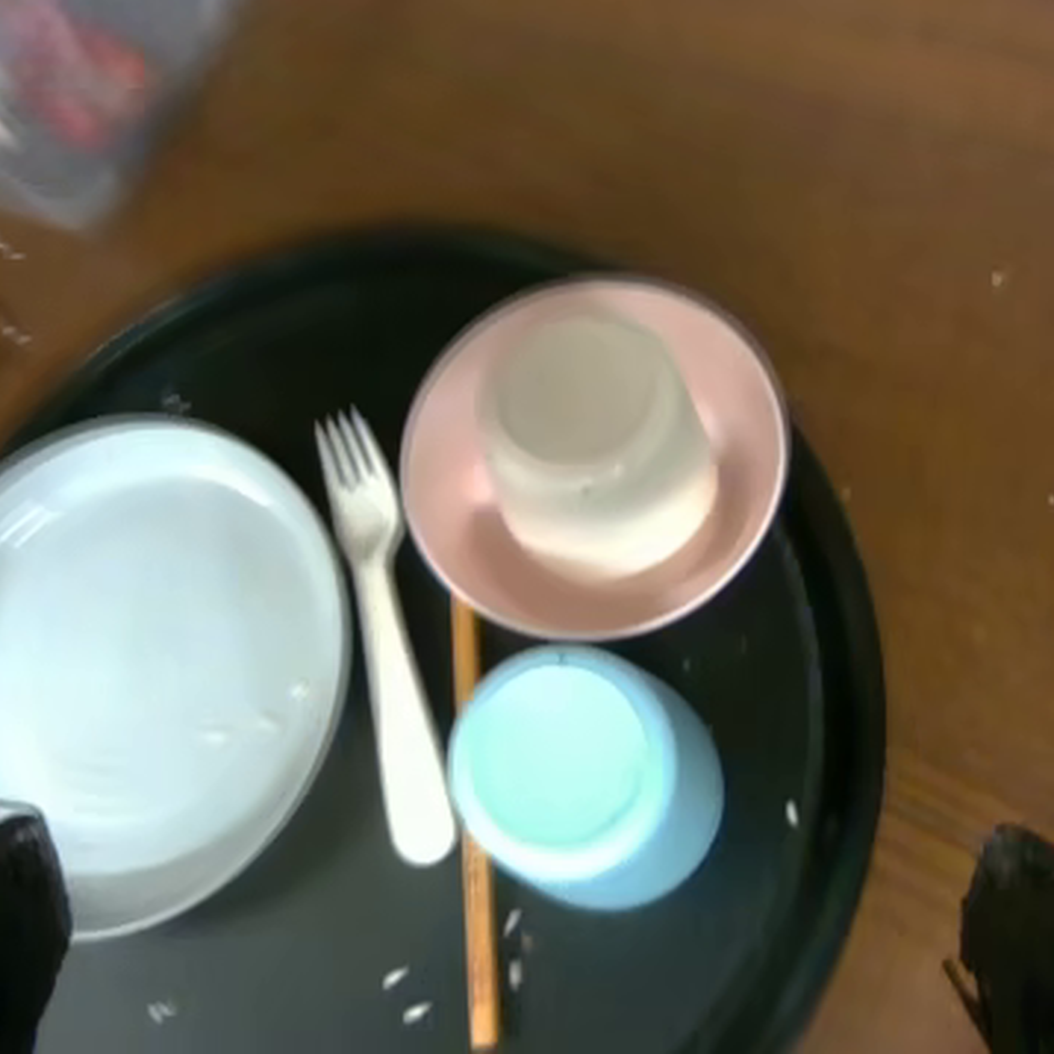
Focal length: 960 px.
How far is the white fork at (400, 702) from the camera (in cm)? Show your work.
Real size ~ 17.5 cm
Endpoints: (346, 412), (430, 863)
Size in the image = sqrt((430 - 346)**2 + (863 - 412)**2) = 459 px
Distance = focal length * real size / size in the image = 960 * 17.5 / 459 = 36.6 cm
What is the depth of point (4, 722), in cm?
37.0
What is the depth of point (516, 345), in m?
0.277
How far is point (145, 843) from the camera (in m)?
0.343
